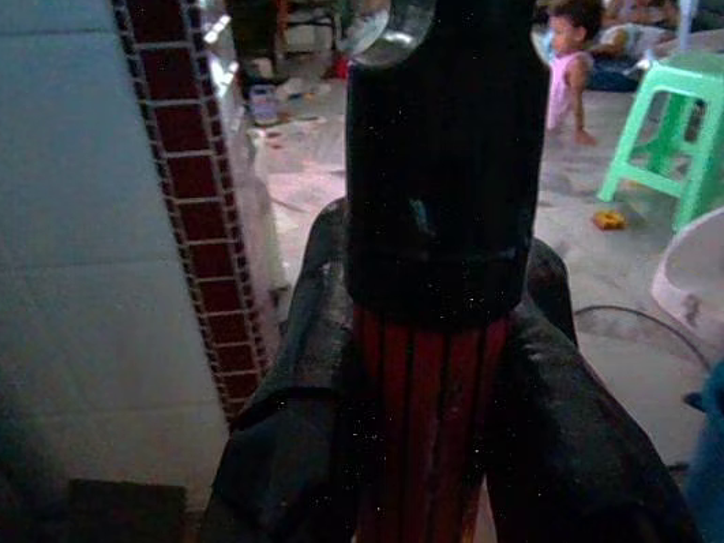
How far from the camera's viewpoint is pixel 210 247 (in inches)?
24.11

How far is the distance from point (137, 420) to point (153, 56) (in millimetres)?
507

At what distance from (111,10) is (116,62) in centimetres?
4.2

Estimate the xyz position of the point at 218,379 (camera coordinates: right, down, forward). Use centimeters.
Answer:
(-18.7, 14.2, 73.1)

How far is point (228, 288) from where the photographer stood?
2.116 ft

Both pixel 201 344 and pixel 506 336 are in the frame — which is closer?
pixel 506 336

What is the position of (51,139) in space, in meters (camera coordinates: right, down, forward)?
(-0.298, -0.126, 0.545)

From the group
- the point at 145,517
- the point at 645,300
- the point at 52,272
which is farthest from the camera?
the point at 645,300

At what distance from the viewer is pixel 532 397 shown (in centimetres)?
6.3

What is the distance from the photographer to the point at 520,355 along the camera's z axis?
0.069 metres

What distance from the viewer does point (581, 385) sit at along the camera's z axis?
6.3 cm

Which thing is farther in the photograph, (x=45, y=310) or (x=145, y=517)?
(x=145, y=517)

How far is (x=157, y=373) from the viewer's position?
728mm

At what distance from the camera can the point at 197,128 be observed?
21.24 inches

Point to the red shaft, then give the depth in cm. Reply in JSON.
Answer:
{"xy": [428, 479], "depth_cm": 7.5}

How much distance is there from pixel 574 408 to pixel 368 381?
25 millimetres

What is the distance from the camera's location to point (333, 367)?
0.067m

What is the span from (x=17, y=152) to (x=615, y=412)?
62.6 cm
